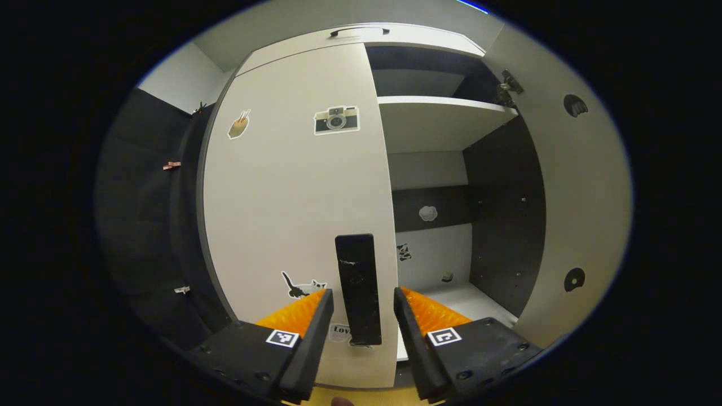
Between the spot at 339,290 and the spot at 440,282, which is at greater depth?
spot at 440,282
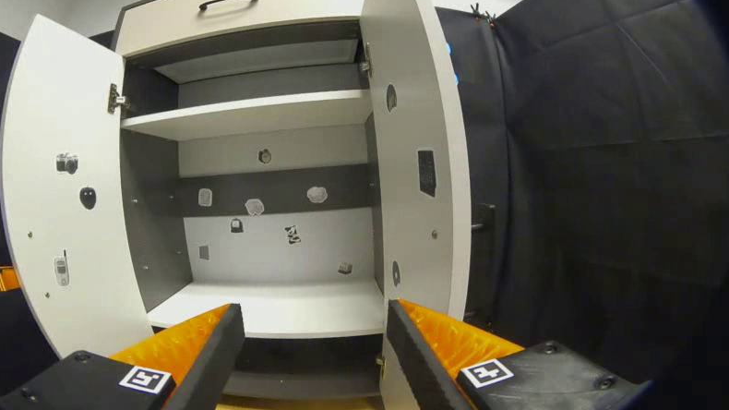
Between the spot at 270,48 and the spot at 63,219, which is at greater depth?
spot at 270,48
